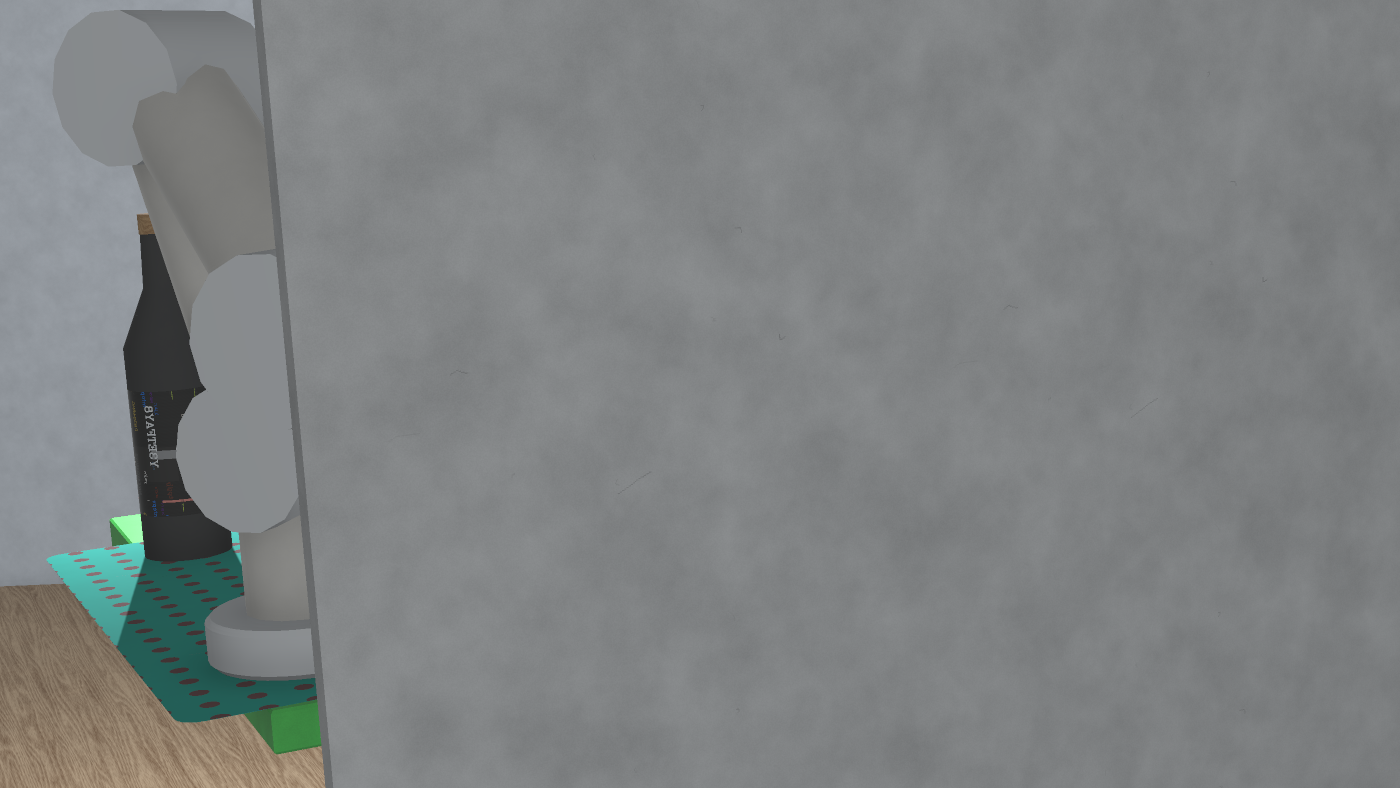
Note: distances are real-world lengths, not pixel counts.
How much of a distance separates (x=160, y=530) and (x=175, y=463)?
0.062m

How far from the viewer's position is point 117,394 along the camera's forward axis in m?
4.477

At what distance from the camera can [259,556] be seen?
137.3cm

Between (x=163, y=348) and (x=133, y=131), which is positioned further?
(x=163, y=348)

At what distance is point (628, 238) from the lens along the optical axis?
1.125 metres

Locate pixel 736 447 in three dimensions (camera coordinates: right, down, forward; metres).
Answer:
(0.021, 0.031, 1.168)

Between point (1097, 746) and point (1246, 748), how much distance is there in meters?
0.124

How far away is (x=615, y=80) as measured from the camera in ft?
3.642

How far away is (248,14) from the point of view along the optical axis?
4322mm

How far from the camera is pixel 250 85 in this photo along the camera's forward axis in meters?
1.387

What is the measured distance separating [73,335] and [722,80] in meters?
3.616

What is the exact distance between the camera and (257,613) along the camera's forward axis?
1.383m

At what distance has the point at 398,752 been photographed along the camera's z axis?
1.104m

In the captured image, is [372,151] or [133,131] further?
[133,131]

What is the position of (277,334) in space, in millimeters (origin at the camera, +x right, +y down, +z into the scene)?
(-245, -34, 1152)

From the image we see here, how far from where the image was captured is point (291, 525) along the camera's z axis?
4.477 ft

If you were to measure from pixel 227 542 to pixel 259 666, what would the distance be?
43.0cm

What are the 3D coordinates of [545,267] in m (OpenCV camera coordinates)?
(-0.086, -0.070, 1.106)

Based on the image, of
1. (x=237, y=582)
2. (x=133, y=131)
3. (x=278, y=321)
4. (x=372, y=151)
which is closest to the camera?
(x=372, y=151)

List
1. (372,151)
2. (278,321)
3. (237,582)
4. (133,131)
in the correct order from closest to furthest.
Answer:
1. (372,151)
2. (278,321)
3. (133,131)
4. (237,582)

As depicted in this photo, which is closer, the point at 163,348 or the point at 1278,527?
the point at 1278,527

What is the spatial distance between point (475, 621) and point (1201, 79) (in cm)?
57.8

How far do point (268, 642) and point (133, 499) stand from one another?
3319 mm
